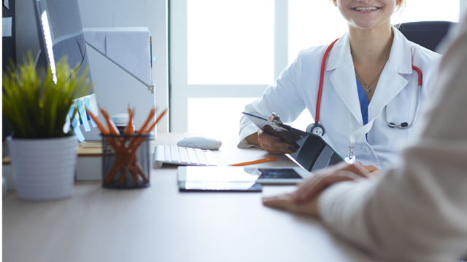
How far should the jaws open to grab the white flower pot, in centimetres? Approx. 10 cm
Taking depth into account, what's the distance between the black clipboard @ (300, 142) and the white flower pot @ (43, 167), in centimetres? Approx. 58 cm
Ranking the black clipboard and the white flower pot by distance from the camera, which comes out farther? The black clipboard
